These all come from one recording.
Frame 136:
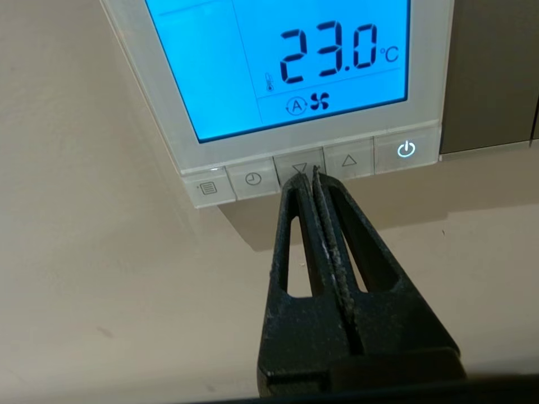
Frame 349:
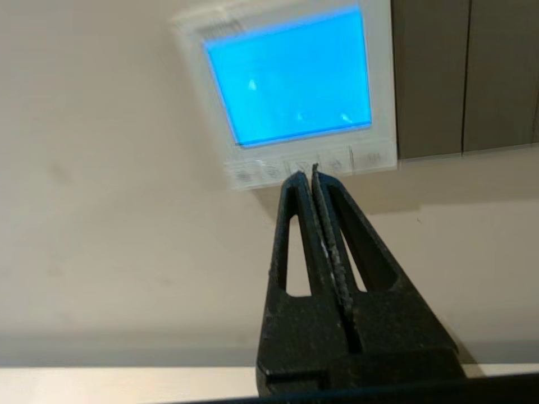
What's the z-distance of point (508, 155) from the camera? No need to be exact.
Approximately 22 centimetres
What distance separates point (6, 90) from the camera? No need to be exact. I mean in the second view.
Approximately 25 centimetres
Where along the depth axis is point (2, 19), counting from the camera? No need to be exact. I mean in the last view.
Approximately 22 centimetres
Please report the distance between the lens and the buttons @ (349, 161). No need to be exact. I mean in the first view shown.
Approximately 12 centimetres
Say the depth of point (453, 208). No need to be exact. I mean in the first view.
Approximately 17 centimetres
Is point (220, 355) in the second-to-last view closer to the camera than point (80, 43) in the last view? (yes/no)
No
